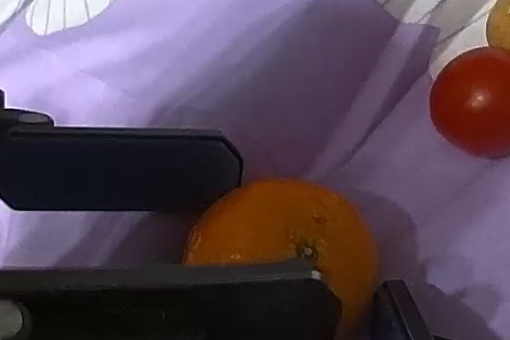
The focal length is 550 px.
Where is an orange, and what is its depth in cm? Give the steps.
Location: (280, 219)
Opposite edges: (215, 202), (373, 290)
Size in the image = sqrt((373 - 215)^2 + (290 - 202)^2) = 181 px
Physical size ≈ 3.9 cm
Distance from the camera = focal length * physical size / size in the image = 550 * 3.9 / 181 = 11.9 cm
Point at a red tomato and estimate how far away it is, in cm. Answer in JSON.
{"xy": [486, 99], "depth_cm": 12.4}
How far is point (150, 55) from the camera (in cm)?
21.1
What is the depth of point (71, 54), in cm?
23.7
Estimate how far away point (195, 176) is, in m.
0.122
